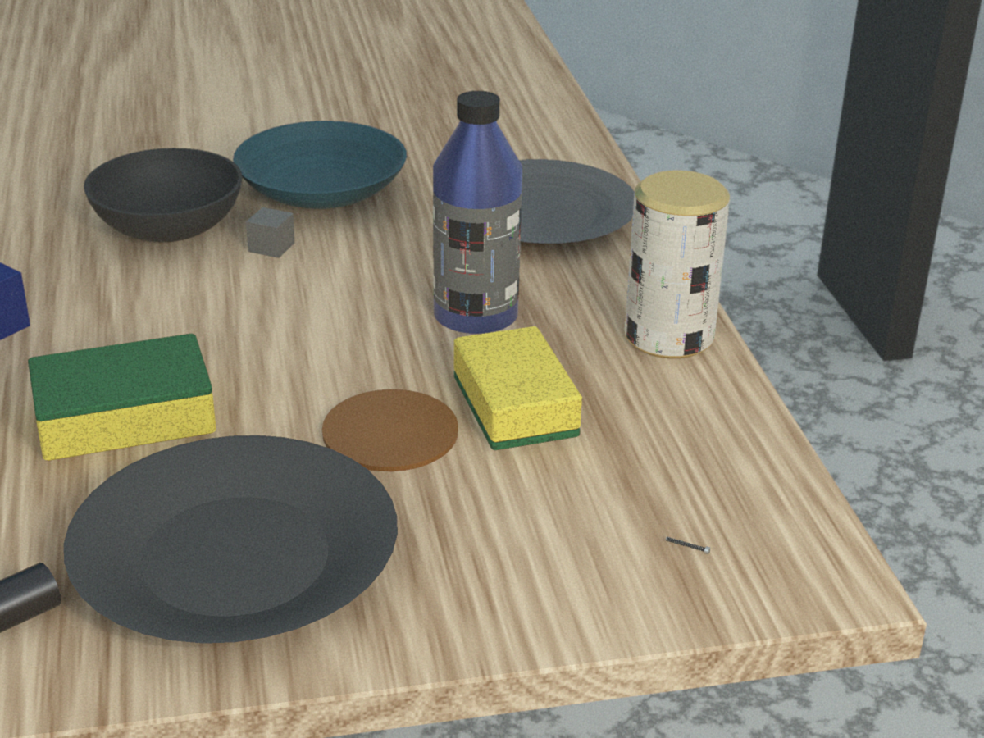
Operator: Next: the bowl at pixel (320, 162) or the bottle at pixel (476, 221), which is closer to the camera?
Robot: bottle
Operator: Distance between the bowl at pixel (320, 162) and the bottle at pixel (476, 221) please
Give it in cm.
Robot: 32.5
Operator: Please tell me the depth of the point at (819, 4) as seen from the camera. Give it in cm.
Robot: 338.1
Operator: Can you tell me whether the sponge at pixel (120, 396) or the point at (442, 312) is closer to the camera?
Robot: sponge at pixel (120, 396)
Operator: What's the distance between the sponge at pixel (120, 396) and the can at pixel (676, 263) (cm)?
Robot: 38.4
